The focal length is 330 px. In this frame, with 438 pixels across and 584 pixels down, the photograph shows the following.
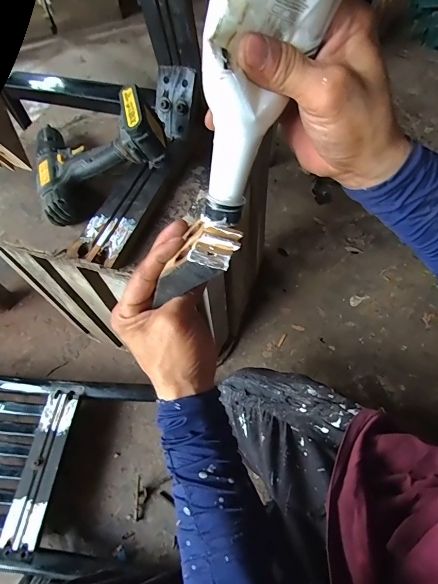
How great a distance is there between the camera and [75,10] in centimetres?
191.5

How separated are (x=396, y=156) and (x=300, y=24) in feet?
0.339

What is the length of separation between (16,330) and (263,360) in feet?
2.239

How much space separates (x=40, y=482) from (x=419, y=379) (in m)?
0.854

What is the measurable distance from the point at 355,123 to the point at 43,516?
0.799 meters

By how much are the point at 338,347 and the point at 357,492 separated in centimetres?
47.8

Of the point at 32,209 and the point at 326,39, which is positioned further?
the point at 32,209

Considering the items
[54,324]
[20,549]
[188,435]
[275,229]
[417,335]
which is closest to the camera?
[188,435]

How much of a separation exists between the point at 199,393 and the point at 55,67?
7.090ft

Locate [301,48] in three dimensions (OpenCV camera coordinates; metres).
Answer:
(0.052, -0.152, 0.208)

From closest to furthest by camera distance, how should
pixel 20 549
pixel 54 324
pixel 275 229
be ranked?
1. pixel 20 549
2. pixel 54 324
3. pixel 275 229

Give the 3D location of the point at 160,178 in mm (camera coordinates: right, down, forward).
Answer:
(-90, -176, 516)

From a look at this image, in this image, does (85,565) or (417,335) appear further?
(417,335)

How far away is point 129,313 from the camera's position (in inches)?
11.17

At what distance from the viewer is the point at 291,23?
194 mm

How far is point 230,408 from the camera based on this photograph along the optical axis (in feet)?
1.995

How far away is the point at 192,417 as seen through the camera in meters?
0.269

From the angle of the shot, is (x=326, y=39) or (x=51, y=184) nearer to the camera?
(x=326, y=39)

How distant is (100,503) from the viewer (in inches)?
27.49

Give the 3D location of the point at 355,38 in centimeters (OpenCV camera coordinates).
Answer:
(8.3, -15.4, 20.3)

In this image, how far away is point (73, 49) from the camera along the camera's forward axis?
1762mm

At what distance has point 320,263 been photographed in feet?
3.202

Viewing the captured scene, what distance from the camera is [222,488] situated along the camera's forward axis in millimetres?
260
